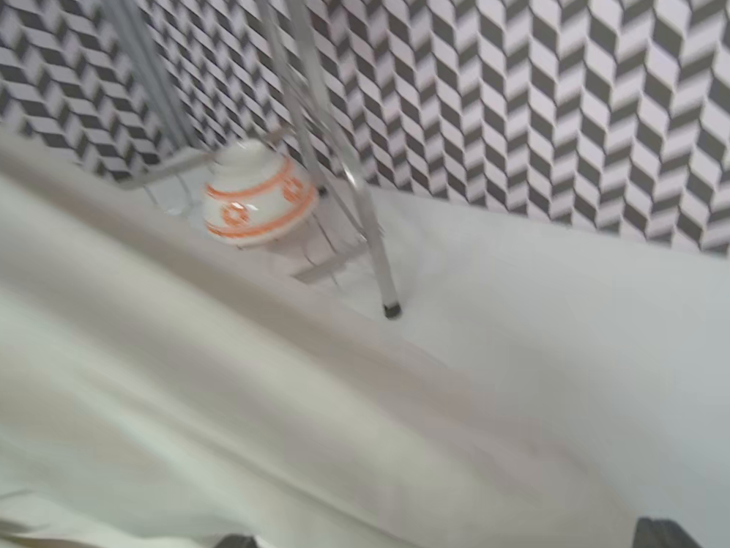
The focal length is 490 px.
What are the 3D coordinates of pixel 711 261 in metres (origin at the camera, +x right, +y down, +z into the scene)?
(0.309, -0.010, 0.415)

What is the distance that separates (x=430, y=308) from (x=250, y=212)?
0.19m

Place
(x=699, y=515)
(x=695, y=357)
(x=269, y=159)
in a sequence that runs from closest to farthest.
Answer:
(x=699, y=515) → (x=695, y=357) → (x=269, y=159)

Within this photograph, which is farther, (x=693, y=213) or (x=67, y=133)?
(x=67, y=133)

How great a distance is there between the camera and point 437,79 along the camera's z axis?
479 mm

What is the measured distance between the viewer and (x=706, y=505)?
0.28 meters

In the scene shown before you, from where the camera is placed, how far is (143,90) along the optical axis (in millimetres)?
774

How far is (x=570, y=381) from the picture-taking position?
356mm

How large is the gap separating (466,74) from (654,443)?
1.078ft

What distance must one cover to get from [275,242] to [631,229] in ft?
1.19

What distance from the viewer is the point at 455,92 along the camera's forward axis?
47.6 centimetres

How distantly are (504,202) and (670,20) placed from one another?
0.22 m

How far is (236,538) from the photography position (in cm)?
8.7

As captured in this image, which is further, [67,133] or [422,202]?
[67,133]

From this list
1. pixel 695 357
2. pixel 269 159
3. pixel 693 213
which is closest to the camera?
pixel 695 357

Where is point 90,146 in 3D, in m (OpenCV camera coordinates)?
(-0.406, -0.179, 0.764)

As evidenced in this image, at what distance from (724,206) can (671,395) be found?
0.552 ft

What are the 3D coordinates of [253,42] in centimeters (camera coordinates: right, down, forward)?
(-13.1, -26.0, 59.7)

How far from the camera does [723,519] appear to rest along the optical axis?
27.5 centimetres

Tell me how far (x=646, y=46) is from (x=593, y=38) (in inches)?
1.55

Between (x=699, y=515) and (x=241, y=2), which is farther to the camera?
(x=241, y=2)

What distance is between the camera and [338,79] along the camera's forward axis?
1.837 feet

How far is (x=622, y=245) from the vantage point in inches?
17.31
